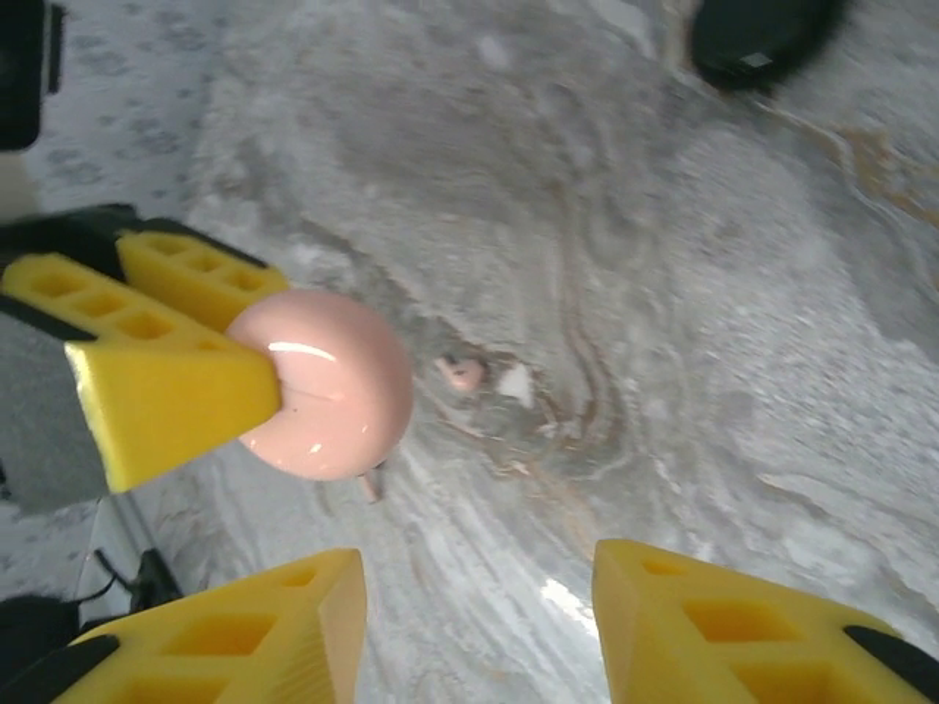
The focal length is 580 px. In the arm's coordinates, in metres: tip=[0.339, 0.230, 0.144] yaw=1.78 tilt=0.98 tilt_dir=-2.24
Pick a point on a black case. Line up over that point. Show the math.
Black case: pixel (763, 37)
Going straight down, the gripper lands at: (754, 528)
Gap right in the image ≈ 0.032 m
Gap up in the image ≈ 0.155 m
Image right, in the arm's axes = (cos(yaw), sin(yaw)) = (cos(1.78), sin(1.78)) = (-0.208, 0.978)
Image up, in the arm's axes = (-sin(yaw), cos(yaw)) = (-0.978, -0.208)
Move = gap right * image right + gap up * image up = 0.032 * (-0.208, 0.978) + 0.155 * (-0.978, -0.208) = (-0.158, -0.001) m
Target = tip + move = (0.339, 0.230) + (-0.158, -0.001) = (0.181, 0.229) m
Distance to move = sqrt((-0.158)^2 + (-0.001)^2) = 0.158 m
Lined up before moving (within 0.02 m)? 0.158 >= 0.02, so no
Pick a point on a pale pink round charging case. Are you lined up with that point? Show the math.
Pale pink round charging case: pixel (326, 385)
Going straight down, the gripper lands at: (754, 528)
Gap right in the image ≈ -0.041 m
Gap up in the image ≈ 0.036 m
Image right, in the arm's axes = (cos(yaw), sin(yaw)) = (cos(1.78), sin(1.78)) = (-0.208, 0.978)
Image up, in the arm's axes = (-sin(yaw), cos(yaw)) = (-0.978, -0.208)
Move = gap right * image right + gap up * image up = -0.041 * (-0.208, 0.978) + 0.036 * (-0.978, -0.208) = (-0.027, -0.048) m
Target = tip + move = (0.339, 0.230) + (-0.027, -0.048) = (0.312, 0.182) m
Distance to move = sqrt((-0.027)^2 + (-0.048)^2) = 0.055 m
Lined up (within 0.02 m)? 0.055 >= 0.02, so no
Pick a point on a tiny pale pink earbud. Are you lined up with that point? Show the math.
Tiny pale pink earbud: pixel (461, 373)
Going straight down, the gripper lands at: (754, 528)
Gap right in the image ≈ -0.123 m
Gap up in the image ≈ 0.070 m
Image right, in the arm's axes = (cos(yaw), sin(yaw)) = (cos(1.78), sin(1.78)) = (-0.208, 0.978)
Image up, in the arm's axes = (-sin(yaw), cos(yaw)) = (-0.978, -0.208)
Move = gap right * image right + gap up * image up = -0.123 * (-0.208, 0.978) + 0.070 * (-0.978, -0.208) = (-0.043, -0.135) m
Target = tip + move = (0.339, 0.230) + (-0.043, -0.135) = (0.296, 0.095) m
Distance to move = sqrt((-0.043)^2 + (-0.135)^2) = 0.142 m
Lined up (within 0.02 m)? 0.142 >= 0.02, so no
